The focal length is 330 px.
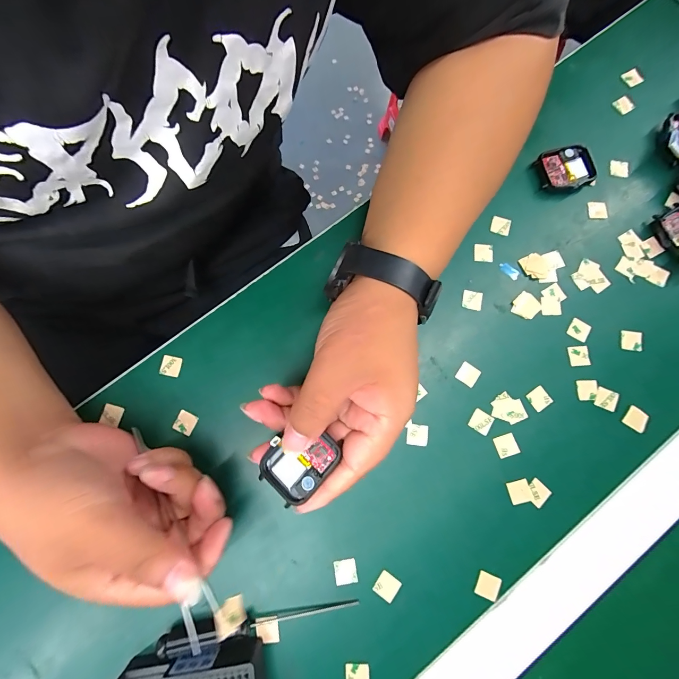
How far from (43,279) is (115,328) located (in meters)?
0.114

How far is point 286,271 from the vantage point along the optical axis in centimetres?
27.6

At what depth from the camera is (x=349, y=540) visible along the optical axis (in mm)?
238

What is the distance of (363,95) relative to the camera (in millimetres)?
1135

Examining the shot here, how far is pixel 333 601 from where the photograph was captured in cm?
22.8

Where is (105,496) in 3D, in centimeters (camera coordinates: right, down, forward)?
(-12.6, 8.5, 17.6)

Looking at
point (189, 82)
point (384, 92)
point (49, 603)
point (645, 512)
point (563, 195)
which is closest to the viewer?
point (189, 82)

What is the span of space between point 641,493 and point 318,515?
0.698 meters

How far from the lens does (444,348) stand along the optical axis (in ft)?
0.864

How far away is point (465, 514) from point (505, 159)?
25.9 centimetres

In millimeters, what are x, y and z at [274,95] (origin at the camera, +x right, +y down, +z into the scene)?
(-43, -162, 216)

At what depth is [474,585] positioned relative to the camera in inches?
9.08

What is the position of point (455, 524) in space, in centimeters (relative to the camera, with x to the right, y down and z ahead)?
(8.4, 13.5, 23.8)

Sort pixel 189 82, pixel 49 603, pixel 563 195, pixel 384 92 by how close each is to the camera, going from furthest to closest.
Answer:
1. pixel 384 92
2. pixel 563 195
3. pixel 49 603
4. pixel 189 82

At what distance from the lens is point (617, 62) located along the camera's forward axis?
314 mm

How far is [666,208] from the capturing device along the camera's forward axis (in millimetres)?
279

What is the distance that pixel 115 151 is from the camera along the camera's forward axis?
0.212 m

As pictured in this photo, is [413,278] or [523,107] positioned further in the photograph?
[523,107]

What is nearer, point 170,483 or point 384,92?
point 170,483

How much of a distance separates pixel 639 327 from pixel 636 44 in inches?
11.22

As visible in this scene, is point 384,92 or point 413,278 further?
point 384,92

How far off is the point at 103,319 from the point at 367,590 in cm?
42.0

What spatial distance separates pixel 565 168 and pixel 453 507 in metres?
0.297
